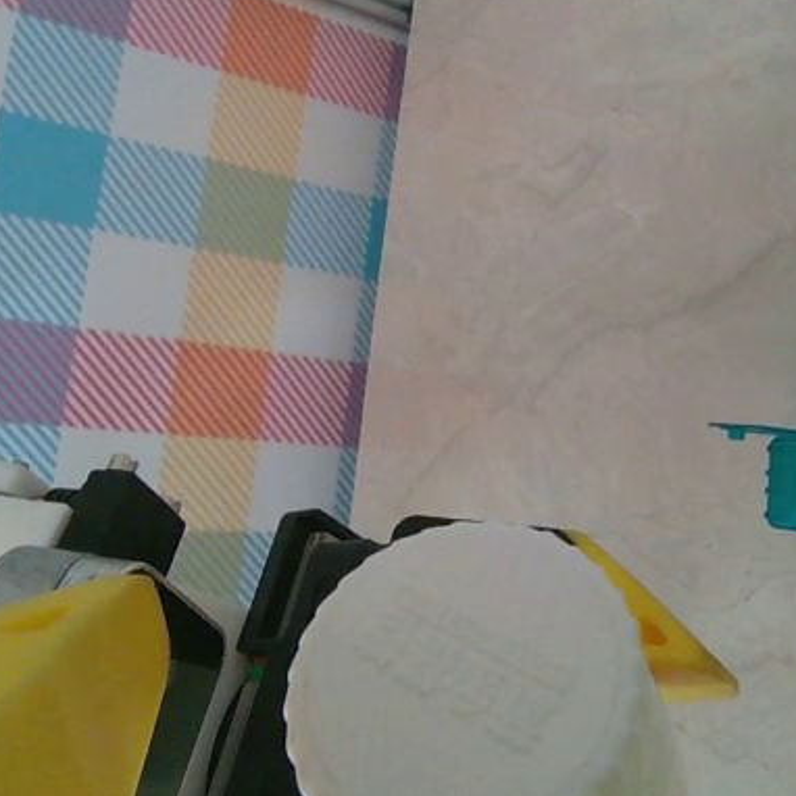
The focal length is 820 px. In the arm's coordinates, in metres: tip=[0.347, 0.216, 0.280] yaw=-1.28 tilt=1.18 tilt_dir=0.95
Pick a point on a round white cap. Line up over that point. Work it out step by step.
Round white cap: at (471, 669)
Going straight down, the gripper lands at: (517, 615)
Error right in the image ≈ -0.003 m
Error up in the image ≈ -0.005 m
Image right, in the arm's axes = (cos(yaw), sin(yaw)) = (cos(-1.28), sin(-1.28)) = (0.287, -0.958)
Image up, in the arm's axes = (-sin(yaw), cos(yaw)) = (0.958, 0.287)
Move = error right × image right + error up × image up = -0.003 × (0.287, -0.958) + (-0.005) × (0.958, 0.287) = (-0.006, 0.001) m
New position = tip + move = (0.347, 0.216) + (-0.006, 0.001) = (0.341, 0.217) m
Distance to move = √((-0.006)² + 0.001²) = 0.006 m
Lined up before moving (within 0.02 m)? 0.006 < 0.02, so yes
